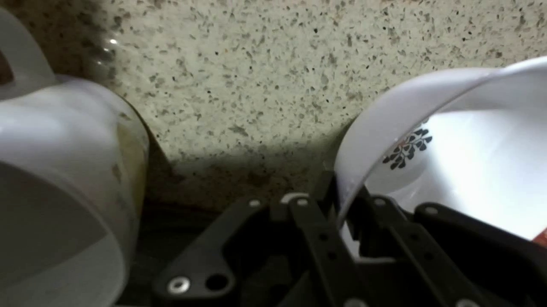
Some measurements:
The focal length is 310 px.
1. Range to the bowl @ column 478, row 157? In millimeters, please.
187 millimeters
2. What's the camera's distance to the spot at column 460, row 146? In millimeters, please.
189 millimeters
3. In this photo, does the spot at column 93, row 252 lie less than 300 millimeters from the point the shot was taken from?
yes
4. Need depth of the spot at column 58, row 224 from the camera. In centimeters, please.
18.1 centimeters
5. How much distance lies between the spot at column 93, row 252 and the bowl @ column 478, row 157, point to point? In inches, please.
8.9 inches
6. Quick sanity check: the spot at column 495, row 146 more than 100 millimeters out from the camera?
yes
